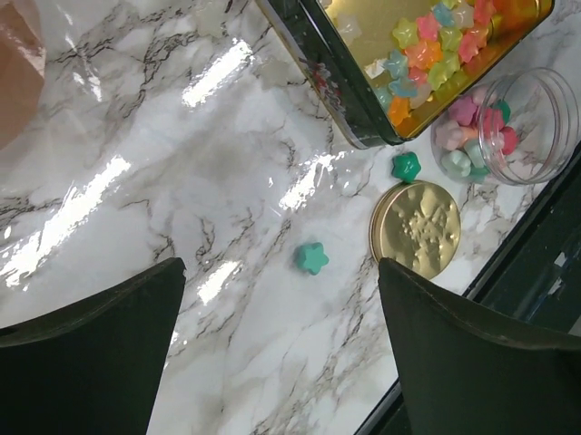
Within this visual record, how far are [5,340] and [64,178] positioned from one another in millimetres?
163

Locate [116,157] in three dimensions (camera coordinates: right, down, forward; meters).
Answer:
(-0.106, -0.039, 0.212)

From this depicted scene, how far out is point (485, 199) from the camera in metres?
0.322

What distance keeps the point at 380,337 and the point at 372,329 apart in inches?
0.47

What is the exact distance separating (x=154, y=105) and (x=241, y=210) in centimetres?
8.5

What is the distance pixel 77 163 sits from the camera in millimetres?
205

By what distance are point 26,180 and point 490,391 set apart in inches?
9.25

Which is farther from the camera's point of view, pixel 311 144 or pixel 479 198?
pixel 479 198

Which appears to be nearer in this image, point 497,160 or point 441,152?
point 497,160

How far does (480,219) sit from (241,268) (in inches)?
8.78

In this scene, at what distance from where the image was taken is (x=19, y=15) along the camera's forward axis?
160 millimetres

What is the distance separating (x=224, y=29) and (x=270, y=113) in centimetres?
6.0

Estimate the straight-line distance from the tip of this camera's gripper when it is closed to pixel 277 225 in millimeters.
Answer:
106

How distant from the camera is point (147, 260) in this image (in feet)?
0.737

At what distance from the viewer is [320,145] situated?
0.848ft

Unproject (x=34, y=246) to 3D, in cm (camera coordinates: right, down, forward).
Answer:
(-14.8, 1.4, 20.2)

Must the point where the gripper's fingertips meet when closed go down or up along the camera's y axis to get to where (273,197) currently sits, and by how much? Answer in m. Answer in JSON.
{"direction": "up", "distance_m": 0.036}

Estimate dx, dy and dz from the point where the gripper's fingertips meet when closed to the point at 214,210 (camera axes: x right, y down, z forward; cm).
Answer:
(-4.6, -2.6, 8.7)

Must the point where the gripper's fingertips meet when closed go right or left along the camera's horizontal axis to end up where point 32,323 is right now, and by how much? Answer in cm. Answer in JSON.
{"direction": "left", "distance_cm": 5.4}

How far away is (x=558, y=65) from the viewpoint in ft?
1.109

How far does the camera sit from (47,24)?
7.61 inches

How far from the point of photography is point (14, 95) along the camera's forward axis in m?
0.149

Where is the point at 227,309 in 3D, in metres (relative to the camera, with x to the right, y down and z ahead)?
(-0.045, 0.061, 0.247)

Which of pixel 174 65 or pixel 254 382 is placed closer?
pixel 174 65

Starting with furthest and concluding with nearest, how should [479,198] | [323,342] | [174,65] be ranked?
1. [479,198]
2. [323,342]
3. [174,65]

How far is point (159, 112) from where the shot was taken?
218 millimetres

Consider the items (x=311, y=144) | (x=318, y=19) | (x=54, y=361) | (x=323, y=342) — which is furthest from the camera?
(x=323, y=342)
